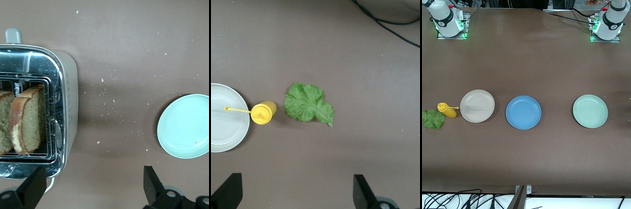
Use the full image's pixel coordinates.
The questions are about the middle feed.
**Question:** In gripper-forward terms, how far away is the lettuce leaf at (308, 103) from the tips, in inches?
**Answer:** 16.0in

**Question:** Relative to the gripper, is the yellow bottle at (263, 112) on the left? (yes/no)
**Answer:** yes

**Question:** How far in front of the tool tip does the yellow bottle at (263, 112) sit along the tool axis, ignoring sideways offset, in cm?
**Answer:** 26.1cm

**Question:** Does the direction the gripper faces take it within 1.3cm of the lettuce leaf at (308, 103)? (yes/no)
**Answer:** no

